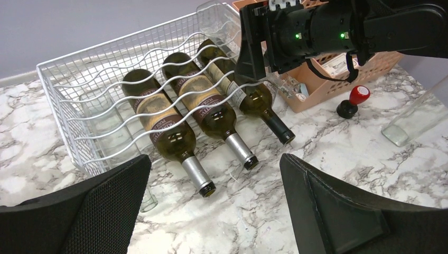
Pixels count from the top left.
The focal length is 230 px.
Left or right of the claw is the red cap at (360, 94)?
Right, that's it.

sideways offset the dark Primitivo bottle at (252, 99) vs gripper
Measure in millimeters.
62 mm right, more or less.

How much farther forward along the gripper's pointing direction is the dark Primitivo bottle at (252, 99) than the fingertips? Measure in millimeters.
Something like 256 mm.

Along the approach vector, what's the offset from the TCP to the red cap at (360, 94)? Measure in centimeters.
Looks like 27.3 cm.

